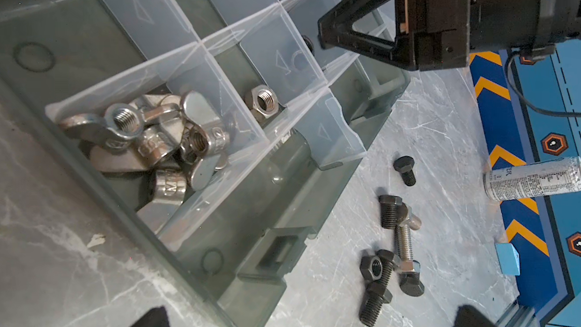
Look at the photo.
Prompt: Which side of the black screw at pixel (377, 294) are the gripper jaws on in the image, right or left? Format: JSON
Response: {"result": "left"}

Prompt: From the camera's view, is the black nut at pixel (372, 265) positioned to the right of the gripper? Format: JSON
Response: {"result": true}

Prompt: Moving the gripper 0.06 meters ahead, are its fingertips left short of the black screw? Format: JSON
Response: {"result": true}

